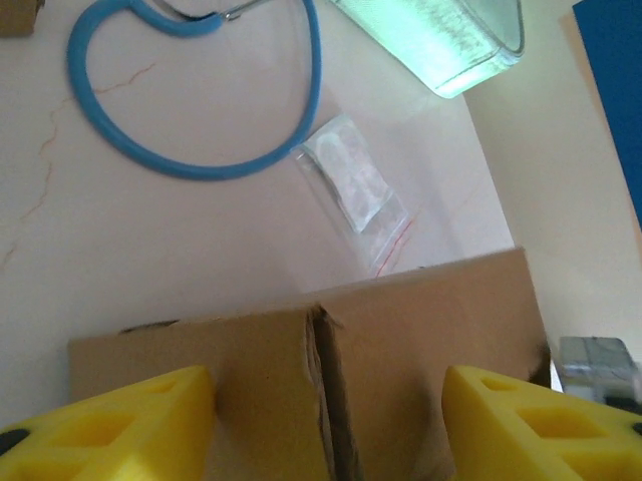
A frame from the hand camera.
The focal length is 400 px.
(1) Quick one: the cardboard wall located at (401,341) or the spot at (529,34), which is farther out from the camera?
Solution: spot at (529,34)
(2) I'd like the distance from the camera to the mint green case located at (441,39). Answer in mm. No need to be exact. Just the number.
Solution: 393
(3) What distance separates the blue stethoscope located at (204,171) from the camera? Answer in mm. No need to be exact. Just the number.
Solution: 246
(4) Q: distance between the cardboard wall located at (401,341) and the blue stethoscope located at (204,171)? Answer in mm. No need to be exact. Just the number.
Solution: 190
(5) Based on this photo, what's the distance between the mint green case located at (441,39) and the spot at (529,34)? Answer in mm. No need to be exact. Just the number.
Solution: 196
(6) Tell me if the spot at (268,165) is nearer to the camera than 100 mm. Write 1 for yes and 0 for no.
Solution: 0
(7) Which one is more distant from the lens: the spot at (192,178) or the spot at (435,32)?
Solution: spot at (435,32)
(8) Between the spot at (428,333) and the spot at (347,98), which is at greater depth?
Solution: spot at (347,98)
